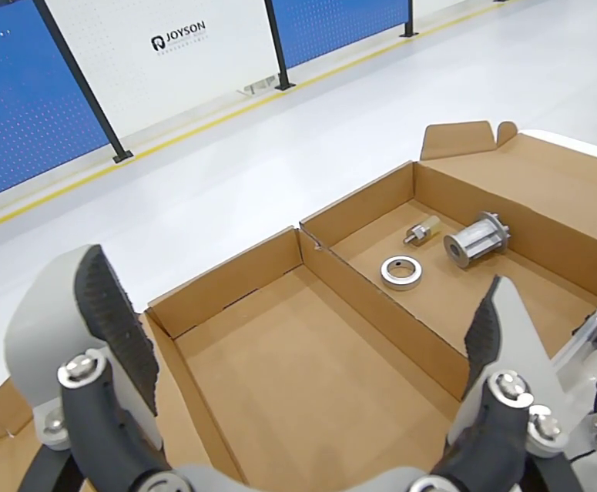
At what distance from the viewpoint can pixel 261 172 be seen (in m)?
2.142

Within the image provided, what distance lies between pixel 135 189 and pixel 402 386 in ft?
7.457

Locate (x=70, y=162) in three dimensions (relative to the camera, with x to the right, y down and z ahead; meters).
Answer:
(-1.670, -0.611, 2.668)

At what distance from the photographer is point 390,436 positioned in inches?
12.92

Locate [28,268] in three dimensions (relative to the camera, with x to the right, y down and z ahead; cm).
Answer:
(-140.5, 11.4, 186.6)

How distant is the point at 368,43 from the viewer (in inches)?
140.15

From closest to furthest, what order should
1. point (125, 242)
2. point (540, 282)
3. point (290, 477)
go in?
1. point (290, 477)
2. point (540, 282)
3. point (125, 242)

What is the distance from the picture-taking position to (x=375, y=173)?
6.287 feet

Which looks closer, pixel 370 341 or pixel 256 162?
pixel 370 341

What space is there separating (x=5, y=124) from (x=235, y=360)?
106.14 inches

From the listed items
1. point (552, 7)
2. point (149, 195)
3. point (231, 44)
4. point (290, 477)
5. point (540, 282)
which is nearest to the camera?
point (290, 477)

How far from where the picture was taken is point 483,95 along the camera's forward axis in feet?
7.720

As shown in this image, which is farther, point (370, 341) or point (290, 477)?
point (370, 341)

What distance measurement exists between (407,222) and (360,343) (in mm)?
222

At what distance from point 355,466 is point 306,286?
22.8cm

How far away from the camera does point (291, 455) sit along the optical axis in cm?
32.9

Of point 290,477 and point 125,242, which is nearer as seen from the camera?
point 290,477

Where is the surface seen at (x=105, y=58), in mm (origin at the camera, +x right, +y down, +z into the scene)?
(-1255, -1221, 2376)

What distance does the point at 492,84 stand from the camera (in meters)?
2.459

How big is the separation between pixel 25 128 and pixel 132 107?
691 mm

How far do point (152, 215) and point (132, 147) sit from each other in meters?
1.044

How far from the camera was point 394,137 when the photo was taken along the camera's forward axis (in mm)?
2165

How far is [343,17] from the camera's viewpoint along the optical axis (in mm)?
3173
